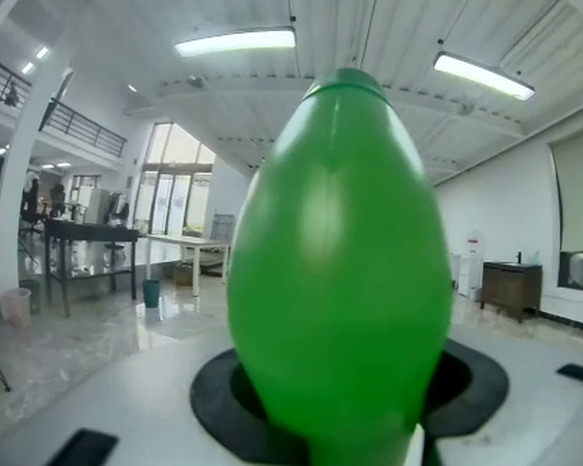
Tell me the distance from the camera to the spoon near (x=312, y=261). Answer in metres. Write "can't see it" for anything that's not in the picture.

can't see it

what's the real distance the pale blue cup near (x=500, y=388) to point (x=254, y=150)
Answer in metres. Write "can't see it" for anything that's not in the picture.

can't see it

